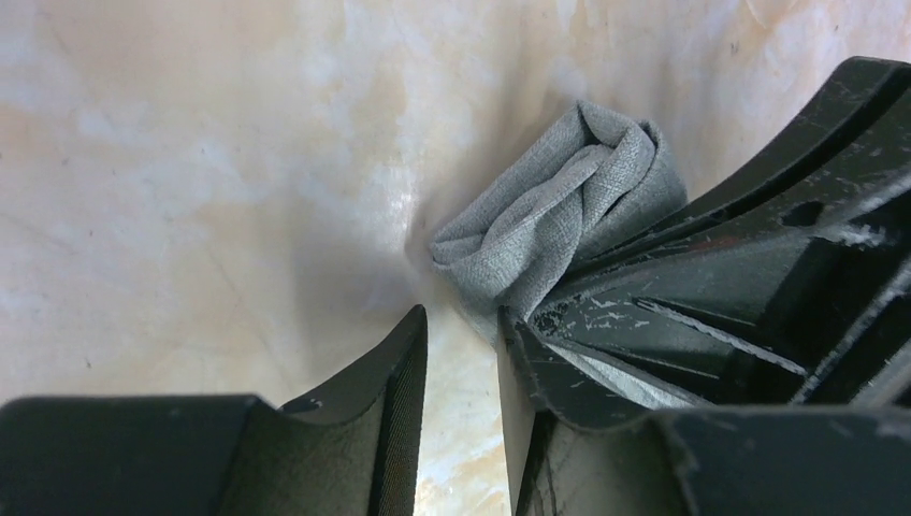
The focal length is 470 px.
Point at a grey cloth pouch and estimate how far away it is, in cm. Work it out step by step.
Pixel: (593, 185)
Opposite edges: (452, 284), (660, 132)
Size in the image = sqrt((660 - 452)^2 + (284 - 132)^2) = 258 px
Physical size: about 8.2 cm
Depth = focal length * physical size / size in the image = 470 * 8.2 / 258 = 14.9 cm
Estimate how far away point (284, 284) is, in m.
0.129
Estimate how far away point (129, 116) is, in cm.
10.3
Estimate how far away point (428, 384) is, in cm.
16.2
